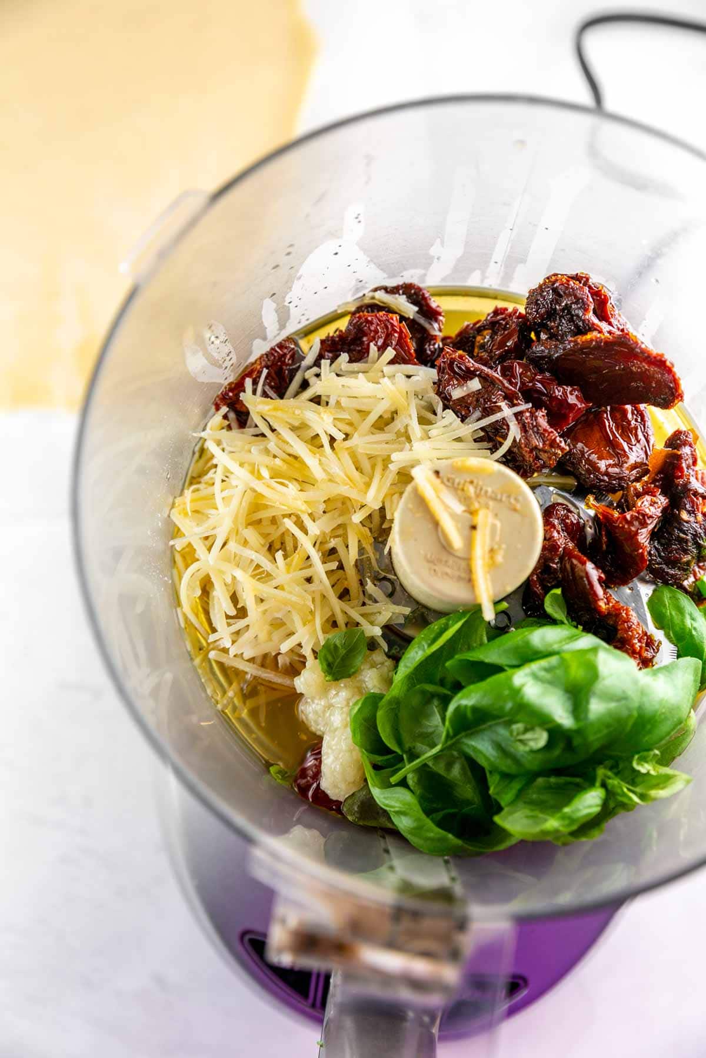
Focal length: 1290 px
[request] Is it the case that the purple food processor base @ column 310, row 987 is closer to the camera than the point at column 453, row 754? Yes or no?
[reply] no
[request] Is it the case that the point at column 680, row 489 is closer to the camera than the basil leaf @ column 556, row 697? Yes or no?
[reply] no
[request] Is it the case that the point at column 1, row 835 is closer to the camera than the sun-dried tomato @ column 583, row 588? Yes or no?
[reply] no
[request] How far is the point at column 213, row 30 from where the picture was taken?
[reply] It's 47.3 centimetres away.
